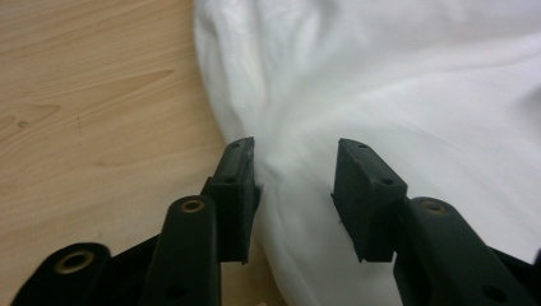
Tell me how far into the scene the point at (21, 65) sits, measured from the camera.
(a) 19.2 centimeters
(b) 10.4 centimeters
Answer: a
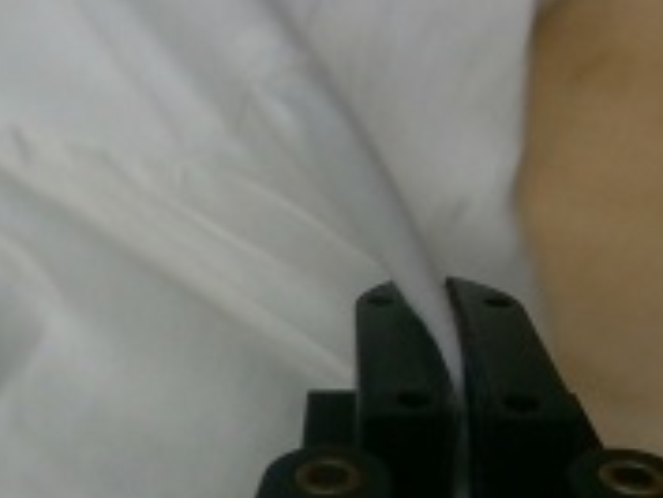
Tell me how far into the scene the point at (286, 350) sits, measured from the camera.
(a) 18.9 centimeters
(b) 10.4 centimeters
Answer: b
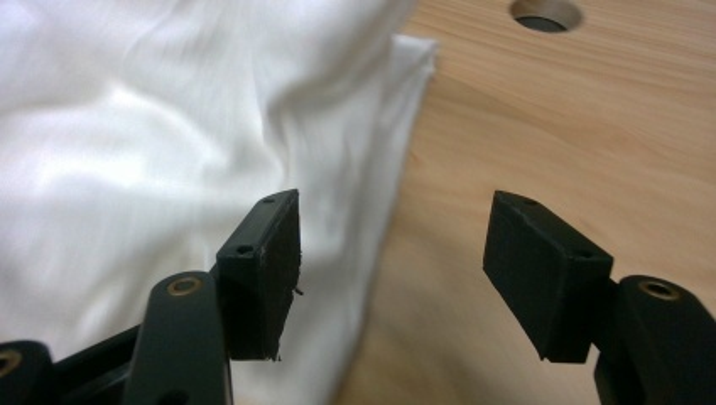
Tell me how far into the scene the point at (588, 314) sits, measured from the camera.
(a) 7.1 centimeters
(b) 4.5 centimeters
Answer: a
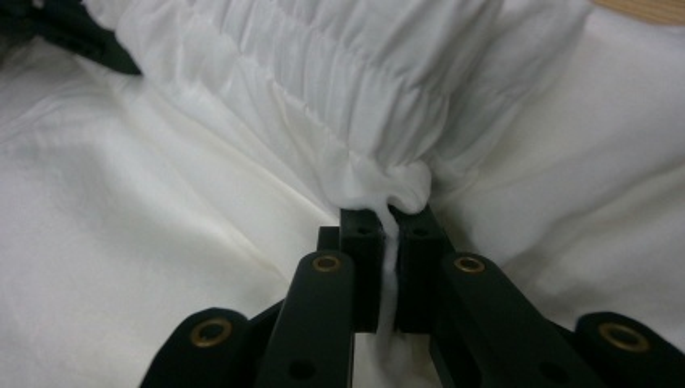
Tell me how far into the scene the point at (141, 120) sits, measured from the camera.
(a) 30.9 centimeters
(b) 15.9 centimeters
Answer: b
